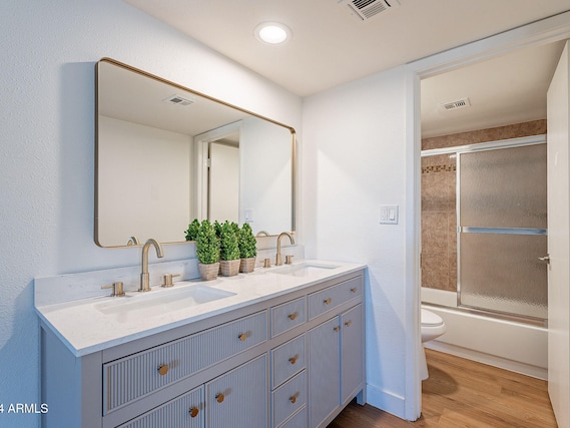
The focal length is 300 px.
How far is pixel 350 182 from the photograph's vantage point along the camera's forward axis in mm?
2102

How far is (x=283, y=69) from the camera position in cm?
193

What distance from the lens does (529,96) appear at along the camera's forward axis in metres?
2.26

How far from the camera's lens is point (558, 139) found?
5.40 feet

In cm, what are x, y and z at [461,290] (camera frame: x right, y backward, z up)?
(182, -299, -78)

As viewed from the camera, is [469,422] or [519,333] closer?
[469,422]

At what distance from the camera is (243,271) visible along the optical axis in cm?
180

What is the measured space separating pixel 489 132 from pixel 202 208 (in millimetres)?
3002

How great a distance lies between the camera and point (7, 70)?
109 cm

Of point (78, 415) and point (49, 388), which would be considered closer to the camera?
point (78, 415)

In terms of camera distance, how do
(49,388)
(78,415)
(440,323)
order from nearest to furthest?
(78,415) < (49,388) < (440,323)

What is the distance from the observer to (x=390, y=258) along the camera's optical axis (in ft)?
6.24

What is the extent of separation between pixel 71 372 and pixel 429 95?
266 centimetres

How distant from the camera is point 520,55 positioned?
1.75 metres

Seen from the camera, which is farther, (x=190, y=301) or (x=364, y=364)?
(x=364, y=364)

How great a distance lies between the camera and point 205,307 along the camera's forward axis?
109 centimetres

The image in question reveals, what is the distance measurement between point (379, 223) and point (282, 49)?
121 centimetres

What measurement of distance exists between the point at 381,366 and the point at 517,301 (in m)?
1.63

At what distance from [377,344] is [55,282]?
177 cm

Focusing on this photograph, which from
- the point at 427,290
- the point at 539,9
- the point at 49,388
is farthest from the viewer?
the point at 427,290

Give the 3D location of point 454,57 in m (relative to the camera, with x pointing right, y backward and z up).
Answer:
(0.97, -1.66, 0.89)

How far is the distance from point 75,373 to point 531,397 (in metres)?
2.65

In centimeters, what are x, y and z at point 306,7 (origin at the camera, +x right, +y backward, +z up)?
(10, -137, 95)
